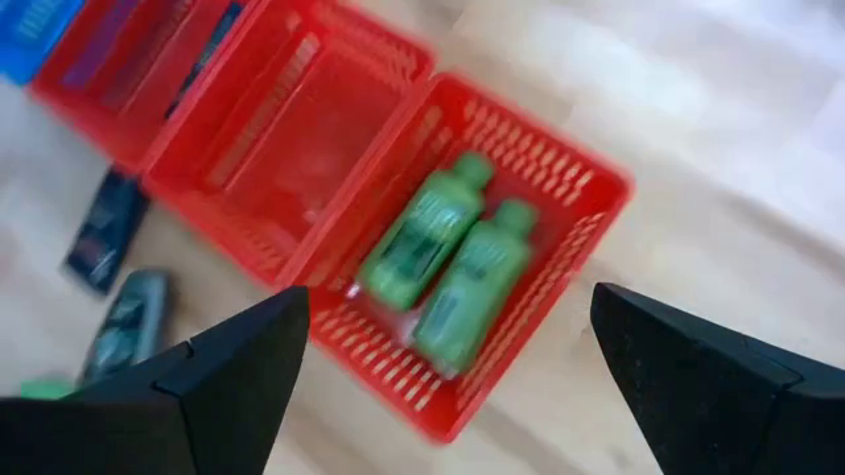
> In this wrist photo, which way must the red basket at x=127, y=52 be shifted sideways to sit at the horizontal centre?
right
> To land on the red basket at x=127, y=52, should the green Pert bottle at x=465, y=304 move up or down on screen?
up
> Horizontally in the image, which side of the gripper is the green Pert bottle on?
right
